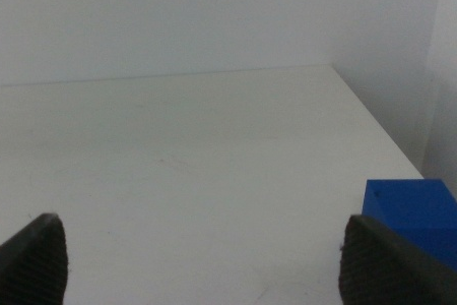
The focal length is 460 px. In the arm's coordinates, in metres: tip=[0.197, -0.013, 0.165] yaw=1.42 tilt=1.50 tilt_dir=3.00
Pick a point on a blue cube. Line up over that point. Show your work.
Blue cube: pixel (417, 221)
Going straight down, the gripper lands: below the image
Offset right in the image ~ 0.130 m
Offset up in the image ~ 0.139 m
Image right, in the arm's axes = (cos(yaw), sin(yaw)) = (cos(1.42), sin(1.42)) = (0.150, 0.989)
Image up, in the arm's axes = (-sin(yaw), cos(yaw)) = (-0.989, 0.150)
Move = offset right * image right + offset up * image up = 0.130 * (0.150, 0.989) + 0.139 * (-0.989, 0.150) = (-0.118, 0.149) m
New position = tip + move = (0.197, -0.013) + (-0.118, 0.149) = (0.079, 0.136) m
Distance to move = sqrt((-0.118)**2 + 0.149**2) = 0.190 m
Already lined up (within 0.02 m)? 0.190 >= 0.02, so no
